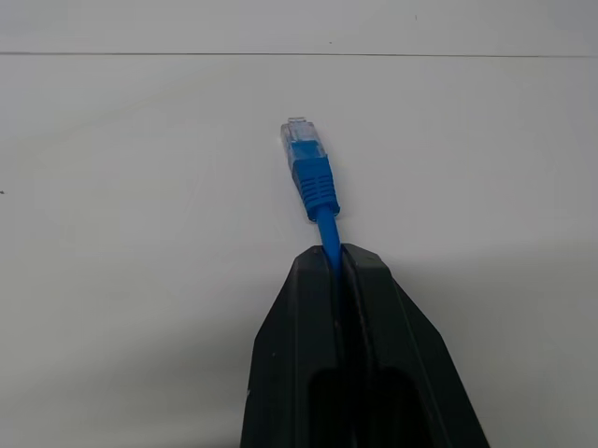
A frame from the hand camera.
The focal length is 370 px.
pixel column 328, row 220 observed depth (centimeters) ... 9.8
closer: pixel column 310, row 135 or pixel column 283, row 312 ... pixel column 283, row 312
further back: pixel column 373, row 283 or pixel column 221, row 200 ... pixel column 221, row 200
range delta pixel column 223, row 219 minus pixel column 356, row 300 (centimeters) ... 4.4
d(pixel column 373, row 283, pixel column 356, row 300) (centimeters) ... 0.5
pixel column 310, row 135 to pixel column 223, row 219 dist (centimeters) ... 4.2
